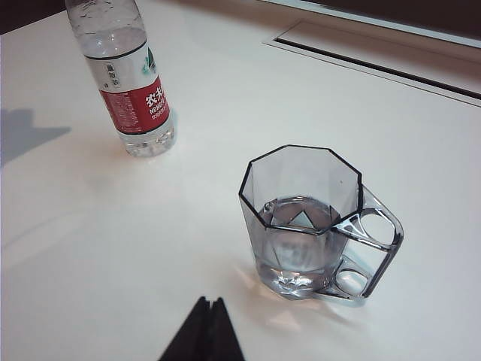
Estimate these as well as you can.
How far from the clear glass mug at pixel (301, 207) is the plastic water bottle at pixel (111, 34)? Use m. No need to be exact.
About 0.22 m apart.

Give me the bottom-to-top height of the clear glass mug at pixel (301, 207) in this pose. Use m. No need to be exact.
It's 0.10 m tall.

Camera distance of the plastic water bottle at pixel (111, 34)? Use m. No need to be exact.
Around 0.30 m.

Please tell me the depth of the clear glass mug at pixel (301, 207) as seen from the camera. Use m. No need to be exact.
0.28 m from the camera.

